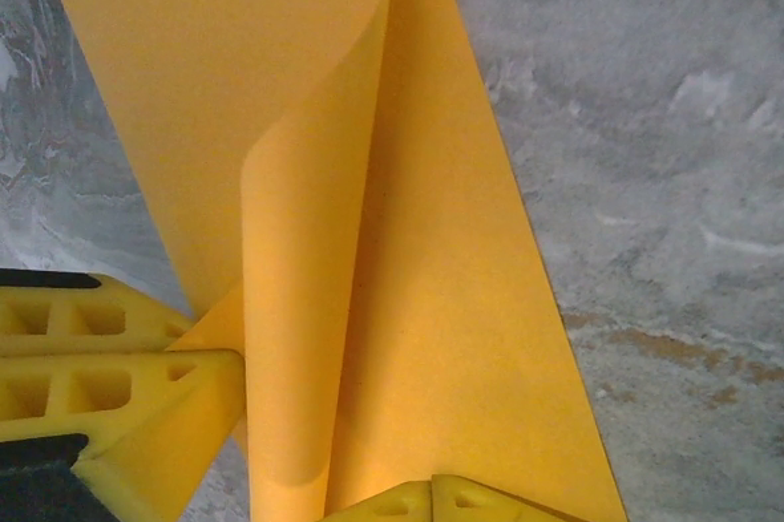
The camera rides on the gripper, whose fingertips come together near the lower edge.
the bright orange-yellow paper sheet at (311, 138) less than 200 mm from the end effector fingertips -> Yes.
